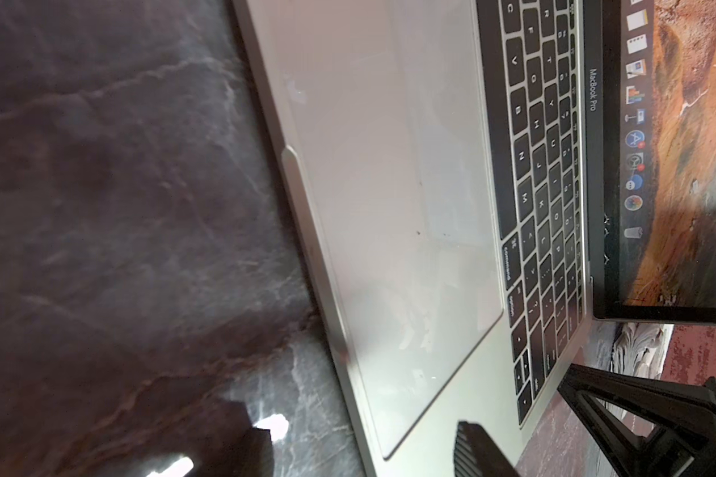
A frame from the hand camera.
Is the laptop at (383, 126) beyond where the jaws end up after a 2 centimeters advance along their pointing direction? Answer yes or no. Yes.
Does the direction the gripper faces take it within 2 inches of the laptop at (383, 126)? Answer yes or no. No.
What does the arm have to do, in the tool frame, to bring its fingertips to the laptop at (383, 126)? Right by 0.6 centimeters, up by 6.3 centimeters, forward by 4.7 centimeters.
